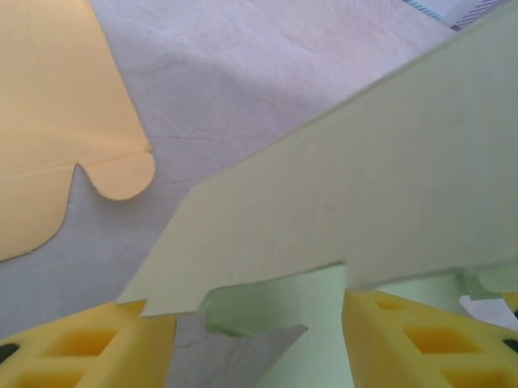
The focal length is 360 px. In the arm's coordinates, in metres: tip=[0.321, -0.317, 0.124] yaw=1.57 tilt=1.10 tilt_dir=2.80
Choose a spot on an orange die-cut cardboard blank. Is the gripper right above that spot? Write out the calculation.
Orange die-cut cardboard blank: pixel (55, 110)
Where the gripper would land: (139, 341)
Error right in the picture: about -0.065 m
Error up in the picture: about 0.111 m
Picture right, in the arm's axes = (cos(yaw), sin(yaw)) = (cos(1.57), sin(1.57)) = (0.001, 1.000)
Picture up, in the arm's axes = (-sin(yaw), cos(yaw)) = (-1.000, 0.001)
Move = error right * picture right + error up * picture up = -0.065 * (0.001, 1.000) + 0.111 * (-1.000, 0.001) = (-0.111, -0.065) m
Target = tip + move = (0.321, -0.317) + (-0.111, -0.065) = (0.210, -0.382) m
Distance to move = sqrt((-0.111)^2 + (-0.065)^2) = 0.129 m
Lined up (within 0.02 m)? 0.129 >= 0.02, so no
